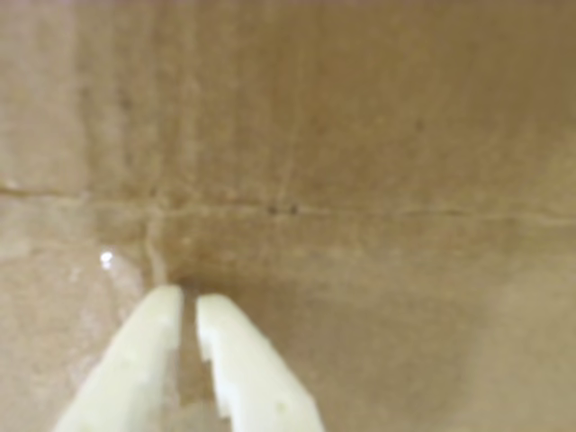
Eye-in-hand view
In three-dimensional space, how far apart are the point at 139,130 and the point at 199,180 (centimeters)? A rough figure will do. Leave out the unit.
1
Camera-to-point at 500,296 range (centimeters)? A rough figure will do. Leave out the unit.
10
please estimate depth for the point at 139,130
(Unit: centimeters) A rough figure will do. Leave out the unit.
9
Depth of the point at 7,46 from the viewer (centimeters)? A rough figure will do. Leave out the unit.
8
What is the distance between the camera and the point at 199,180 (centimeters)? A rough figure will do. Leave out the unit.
9
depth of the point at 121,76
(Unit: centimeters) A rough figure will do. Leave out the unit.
8
